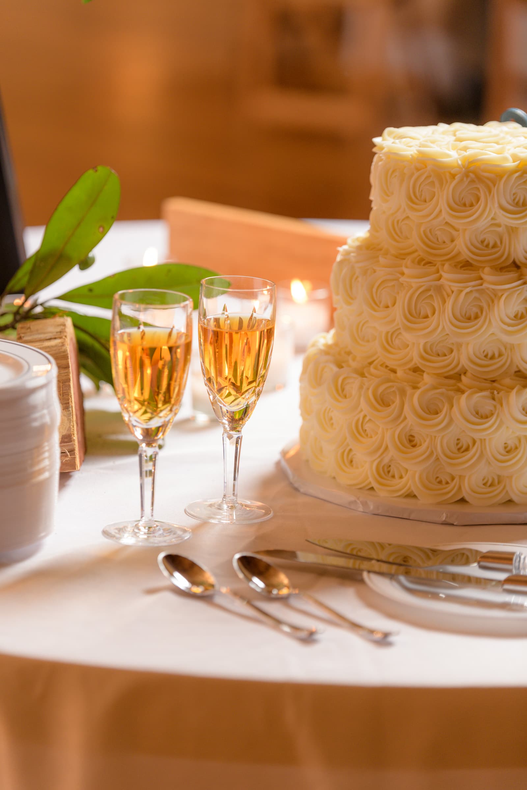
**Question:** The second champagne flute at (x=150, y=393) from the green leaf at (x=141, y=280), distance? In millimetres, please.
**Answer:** 276 millimeters

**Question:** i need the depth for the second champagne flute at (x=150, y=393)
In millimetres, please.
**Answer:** 896 millimeters

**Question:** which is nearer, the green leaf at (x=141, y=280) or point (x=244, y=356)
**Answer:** point (x=244, y=356)

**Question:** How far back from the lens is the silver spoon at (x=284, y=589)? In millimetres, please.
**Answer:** 849 millimeters

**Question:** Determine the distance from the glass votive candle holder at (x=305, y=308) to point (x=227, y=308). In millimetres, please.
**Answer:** 561 millimeters

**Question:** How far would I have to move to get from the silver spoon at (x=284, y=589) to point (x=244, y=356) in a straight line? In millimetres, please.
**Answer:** 181 millimeters

